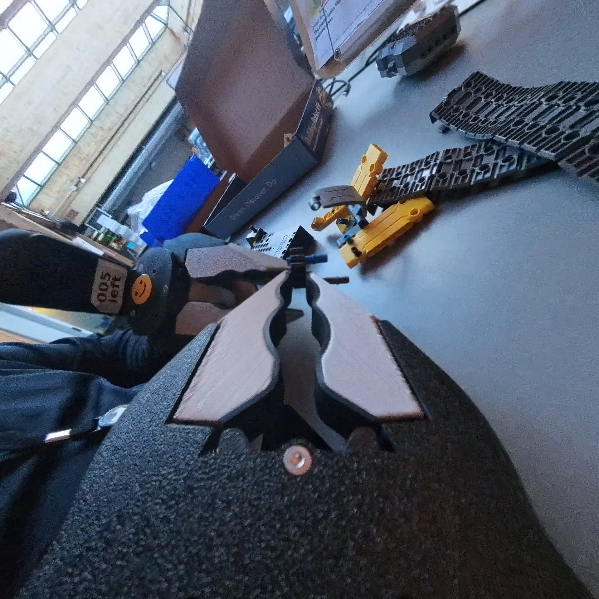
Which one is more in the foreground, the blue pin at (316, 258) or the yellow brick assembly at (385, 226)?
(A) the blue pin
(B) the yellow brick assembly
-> A
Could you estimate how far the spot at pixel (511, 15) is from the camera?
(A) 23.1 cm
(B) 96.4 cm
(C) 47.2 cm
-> A
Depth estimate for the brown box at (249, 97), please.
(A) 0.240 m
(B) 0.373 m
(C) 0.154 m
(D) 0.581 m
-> D
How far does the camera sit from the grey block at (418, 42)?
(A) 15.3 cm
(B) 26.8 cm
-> B
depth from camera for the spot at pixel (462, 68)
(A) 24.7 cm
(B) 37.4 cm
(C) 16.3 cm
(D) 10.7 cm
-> A
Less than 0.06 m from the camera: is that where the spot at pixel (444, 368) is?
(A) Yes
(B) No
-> B
